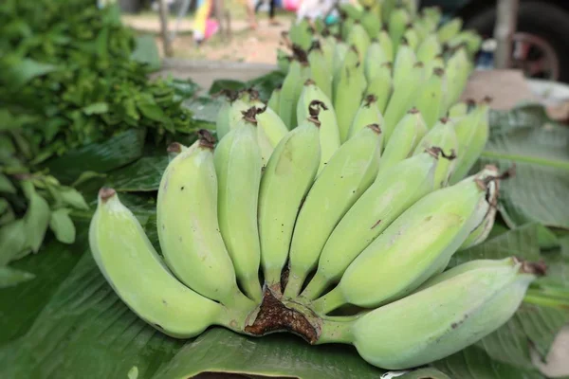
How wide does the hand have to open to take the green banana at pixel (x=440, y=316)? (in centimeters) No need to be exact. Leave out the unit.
4
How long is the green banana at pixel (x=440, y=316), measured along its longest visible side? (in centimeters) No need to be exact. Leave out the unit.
13
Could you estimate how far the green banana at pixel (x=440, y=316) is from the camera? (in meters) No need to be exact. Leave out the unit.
0.41
